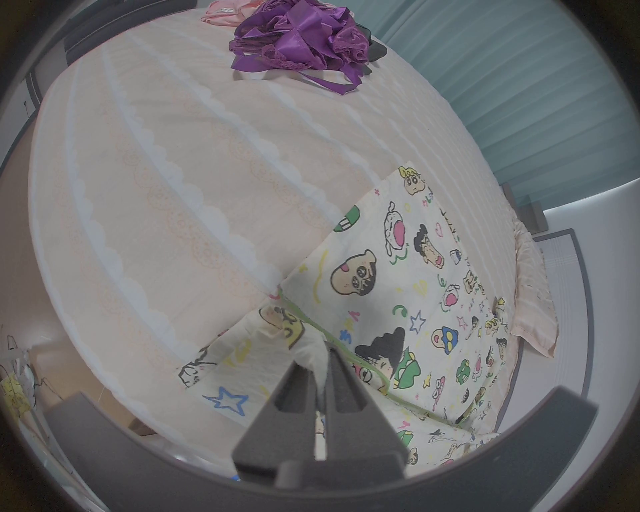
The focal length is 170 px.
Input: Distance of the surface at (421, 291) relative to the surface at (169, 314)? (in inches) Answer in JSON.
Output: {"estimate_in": 9.1}
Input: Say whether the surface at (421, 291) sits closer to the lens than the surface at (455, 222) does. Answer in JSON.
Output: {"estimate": true}
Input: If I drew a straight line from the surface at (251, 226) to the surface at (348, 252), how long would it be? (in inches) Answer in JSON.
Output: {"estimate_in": 3.2}
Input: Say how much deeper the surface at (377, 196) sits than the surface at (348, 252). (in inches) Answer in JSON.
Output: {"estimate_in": 1.0}
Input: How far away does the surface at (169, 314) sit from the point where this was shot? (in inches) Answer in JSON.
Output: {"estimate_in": 3.4}
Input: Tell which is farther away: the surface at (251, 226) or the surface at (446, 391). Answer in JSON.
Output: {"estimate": "surface at (446, 391)"}
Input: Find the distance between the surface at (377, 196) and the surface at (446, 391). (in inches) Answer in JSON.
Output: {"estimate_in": 12.0}
